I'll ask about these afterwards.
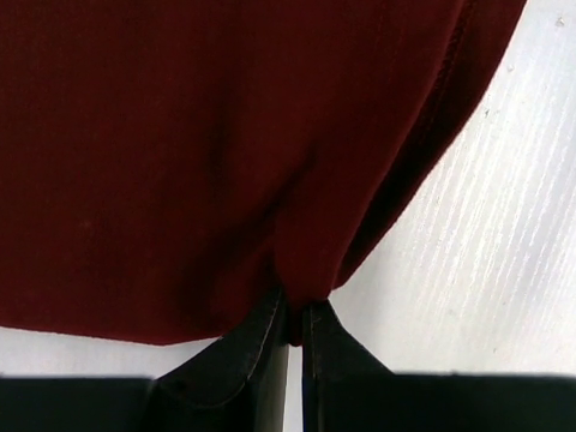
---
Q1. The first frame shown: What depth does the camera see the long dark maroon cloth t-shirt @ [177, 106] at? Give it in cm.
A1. The long dark maroon cloth t-shirt @ [177, 106] sits about 13.3 cm away.

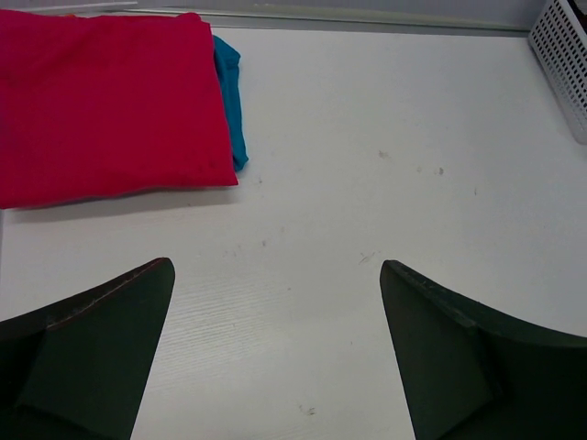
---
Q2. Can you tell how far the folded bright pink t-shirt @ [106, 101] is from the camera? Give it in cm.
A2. Maybe 37.6 cm.

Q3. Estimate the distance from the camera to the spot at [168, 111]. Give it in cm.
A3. I'd estimate 38.5 cm.

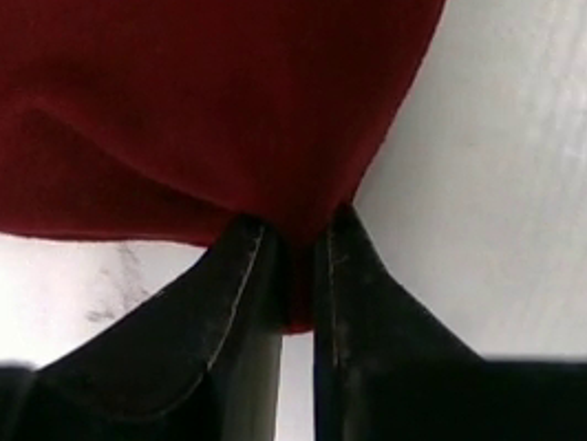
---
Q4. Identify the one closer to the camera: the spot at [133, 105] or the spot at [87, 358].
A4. The closer one is the spot at [87, 358].

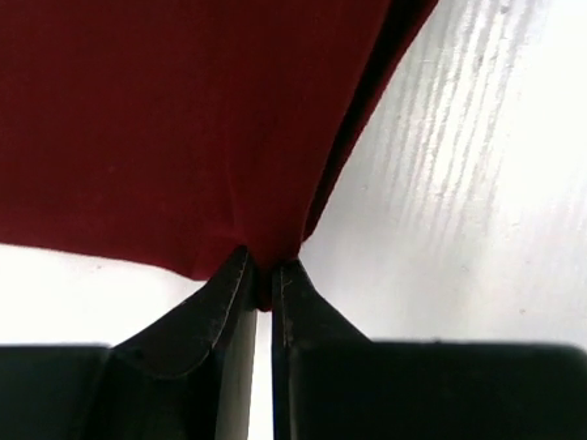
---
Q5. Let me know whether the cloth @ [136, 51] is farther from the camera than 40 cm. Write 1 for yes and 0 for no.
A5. 0

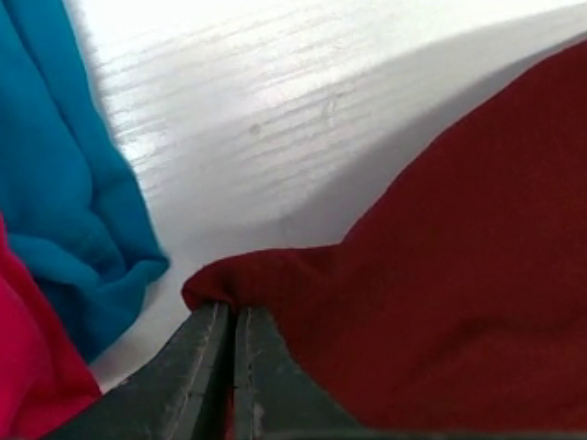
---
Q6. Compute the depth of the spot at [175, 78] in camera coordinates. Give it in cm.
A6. Looks like 20.3 cm.

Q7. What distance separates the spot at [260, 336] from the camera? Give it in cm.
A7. It's about 12.0 cm away.

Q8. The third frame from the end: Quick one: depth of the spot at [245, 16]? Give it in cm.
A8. The camera is 13.6 cm from the spot at [245, 16].

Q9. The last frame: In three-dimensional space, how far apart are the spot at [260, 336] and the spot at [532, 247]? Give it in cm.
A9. About 12.6 cm apart.

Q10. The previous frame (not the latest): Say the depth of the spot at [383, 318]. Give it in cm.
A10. That's 19.5 cm.

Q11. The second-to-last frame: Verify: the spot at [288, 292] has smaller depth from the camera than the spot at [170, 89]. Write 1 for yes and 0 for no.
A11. 1

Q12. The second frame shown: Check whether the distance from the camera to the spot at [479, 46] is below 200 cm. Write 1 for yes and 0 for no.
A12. 1

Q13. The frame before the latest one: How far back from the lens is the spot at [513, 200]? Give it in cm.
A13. That's 17.3 cm.

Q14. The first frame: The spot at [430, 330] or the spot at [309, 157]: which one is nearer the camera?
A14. The closer one is the spot at [309, 157].

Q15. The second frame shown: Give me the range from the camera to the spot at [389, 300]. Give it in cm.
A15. About 13.7 cm.

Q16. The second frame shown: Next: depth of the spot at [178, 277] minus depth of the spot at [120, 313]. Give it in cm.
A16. My estimate is 29.1 cm.

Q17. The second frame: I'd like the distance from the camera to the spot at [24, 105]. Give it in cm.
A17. It's 35.8 cm away.

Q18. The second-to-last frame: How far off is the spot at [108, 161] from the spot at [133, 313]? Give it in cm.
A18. They're about 6.3 cm apart.

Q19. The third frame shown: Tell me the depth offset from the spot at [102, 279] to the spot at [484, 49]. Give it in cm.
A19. My estimate is -3.0 cm.

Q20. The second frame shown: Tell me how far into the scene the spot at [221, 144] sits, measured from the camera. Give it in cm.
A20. Estimated at 39.6 cm.

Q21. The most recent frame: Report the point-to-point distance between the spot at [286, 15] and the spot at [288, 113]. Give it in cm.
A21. I get 2.7 cm.

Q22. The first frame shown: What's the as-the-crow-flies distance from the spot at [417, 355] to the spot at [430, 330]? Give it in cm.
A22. That's roughly 1.1 cm.

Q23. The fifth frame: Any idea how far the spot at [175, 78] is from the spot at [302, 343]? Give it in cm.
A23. Estimated: 8.4 cm.

